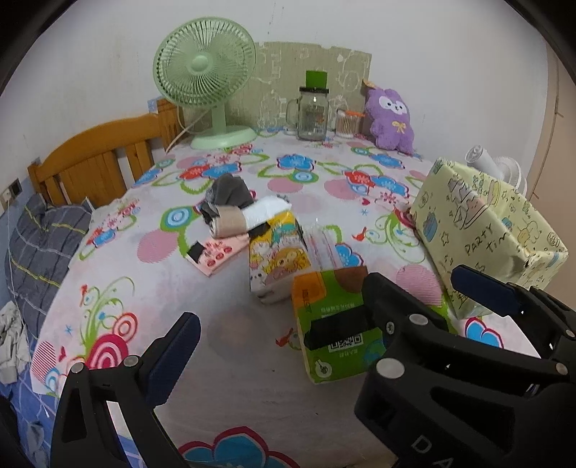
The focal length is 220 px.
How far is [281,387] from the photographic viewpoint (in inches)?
5.12

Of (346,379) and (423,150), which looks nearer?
(346,379)

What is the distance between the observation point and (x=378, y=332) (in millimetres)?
129

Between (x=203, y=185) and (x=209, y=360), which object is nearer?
(x=209, y=360)

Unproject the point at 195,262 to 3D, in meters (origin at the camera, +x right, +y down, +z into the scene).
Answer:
(-0.093, 0.011, 0.202)

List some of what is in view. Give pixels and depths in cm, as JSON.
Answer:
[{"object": "green tissue pack", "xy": [332, 324], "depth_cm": 12.7}]

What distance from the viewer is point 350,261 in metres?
0.216

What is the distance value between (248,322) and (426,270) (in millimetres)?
188

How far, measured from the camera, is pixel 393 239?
242 millimetres

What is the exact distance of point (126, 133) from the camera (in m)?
0.493

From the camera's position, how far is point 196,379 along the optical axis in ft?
0.422

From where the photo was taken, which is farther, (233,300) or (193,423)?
(233,300)

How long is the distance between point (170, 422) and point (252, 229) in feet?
0.602

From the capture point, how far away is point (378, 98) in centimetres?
47.3

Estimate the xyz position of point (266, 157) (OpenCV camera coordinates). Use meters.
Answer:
(-0.048, -0.185, 0.406)

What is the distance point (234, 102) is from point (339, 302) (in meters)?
0.642

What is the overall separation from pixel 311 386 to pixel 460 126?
3.104 ft

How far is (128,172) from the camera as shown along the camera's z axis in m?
0.609
